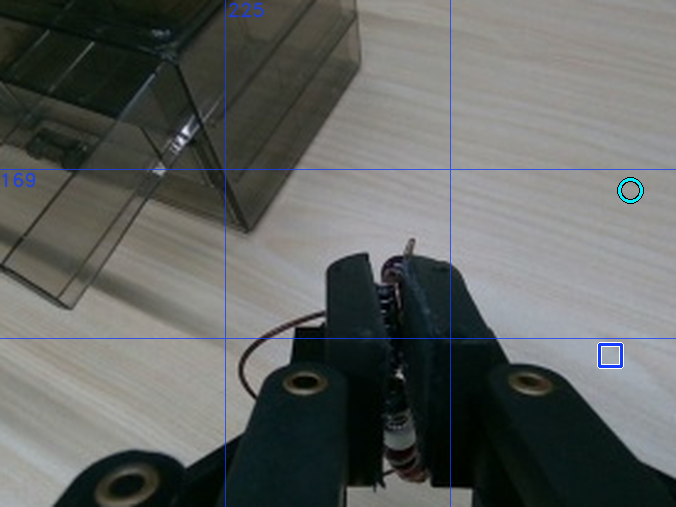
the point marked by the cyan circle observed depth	255 mm
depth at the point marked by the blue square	216 mm
